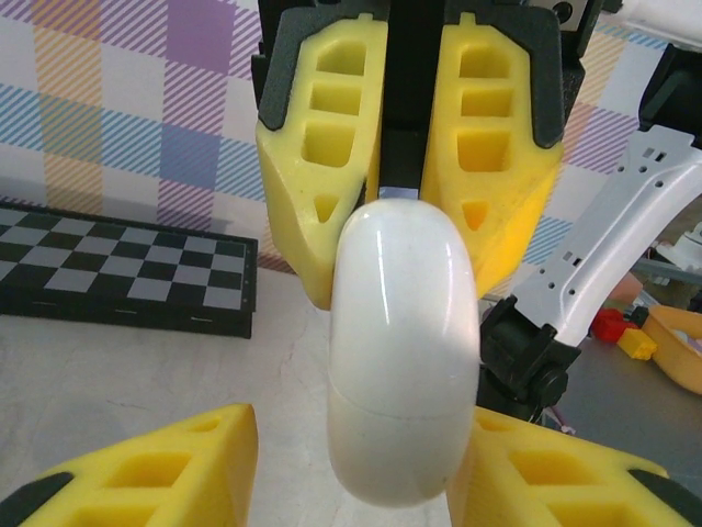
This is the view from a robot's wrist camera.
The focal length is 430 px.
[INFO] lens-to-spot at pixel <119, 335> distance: 18 in.
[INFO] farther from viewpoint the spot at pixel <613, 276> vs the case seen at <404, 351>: The spot at pixel <613, 276>.
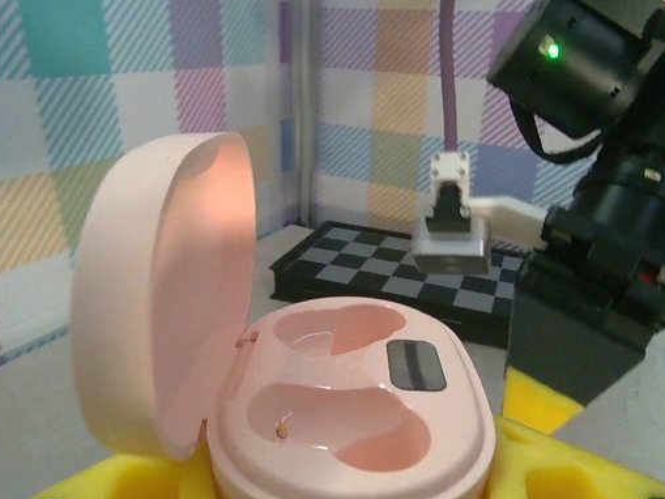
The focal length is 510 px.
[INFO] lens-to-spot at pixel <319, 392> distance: 3 in.
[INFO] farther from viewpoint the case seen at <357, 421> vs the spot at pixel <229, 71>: The spot at pixel <229, 71>.
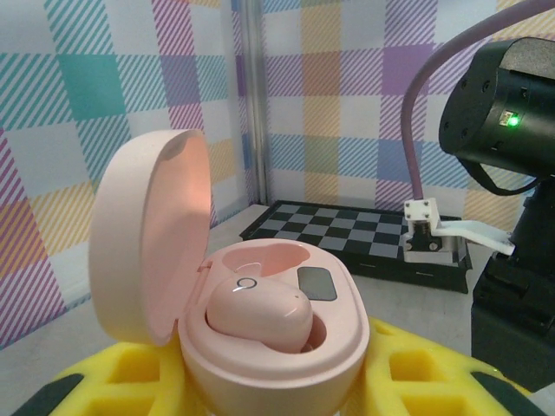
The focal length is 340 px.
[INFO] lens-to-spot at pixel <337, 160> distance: 31 in.
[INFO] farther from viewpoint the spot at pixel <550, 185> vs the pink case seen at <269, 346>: The spot at pixel <550, 185>.
